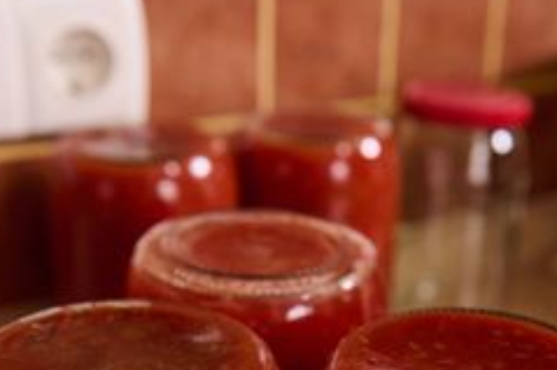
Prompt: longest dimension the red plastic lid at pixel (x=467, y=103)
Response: 72 mm

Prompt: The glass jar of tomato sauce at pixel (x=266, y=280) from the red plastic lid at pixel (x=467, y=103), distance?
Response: 299 mm

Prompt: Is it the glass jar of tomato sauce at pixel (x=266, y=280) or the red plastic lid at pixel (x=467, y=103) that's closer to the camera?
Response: the glass jar of tomato sauce

